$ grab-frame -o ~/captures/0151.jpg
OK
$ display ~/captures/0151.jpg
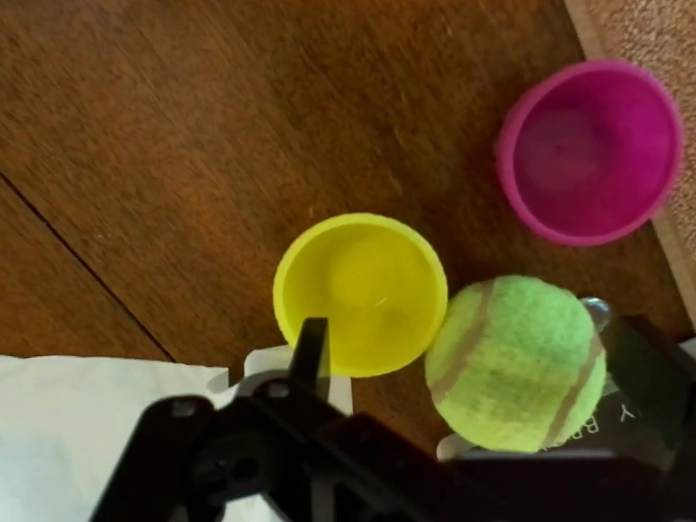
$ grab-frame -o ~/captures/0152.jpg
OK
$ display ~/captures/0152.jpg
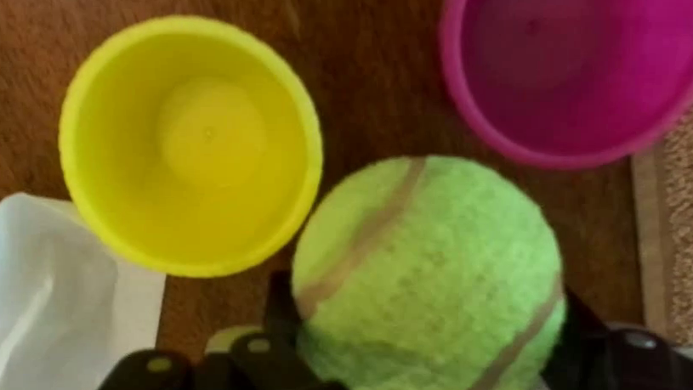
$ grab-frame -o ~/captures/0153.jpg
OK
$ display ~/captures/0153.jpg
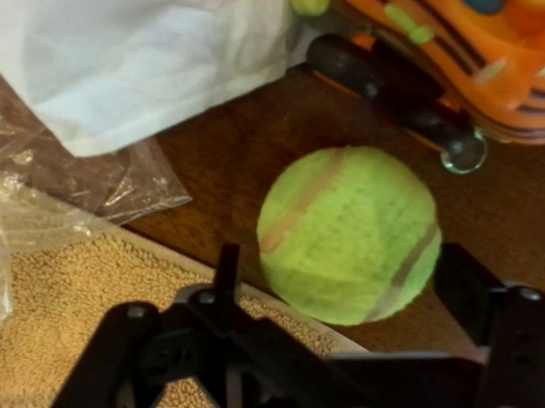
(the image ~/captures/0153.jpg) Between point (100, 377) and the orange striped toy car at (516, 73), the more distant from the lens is the orange striped toy car at (516, 73).
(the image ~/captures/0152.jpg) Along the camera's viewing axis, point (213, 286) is 0.186 meters out.
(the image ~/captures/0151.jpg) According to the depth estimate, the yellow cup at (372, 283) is 0.212 meters from the camera.
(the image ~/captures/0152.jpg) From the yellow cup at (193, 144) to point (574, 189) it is 0.109 meters.
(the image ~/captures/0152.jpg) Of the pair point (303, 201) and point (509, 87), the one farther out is point (509, 87).
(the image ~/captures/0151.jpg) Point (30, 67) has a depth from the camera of 0.191 meters.
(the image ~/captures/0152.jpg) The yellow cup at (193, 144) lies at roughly 0.169 meters from the camera.
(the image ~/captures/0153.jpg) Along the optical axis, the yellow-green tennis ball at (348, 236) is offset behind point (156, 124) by 0.022 meters.
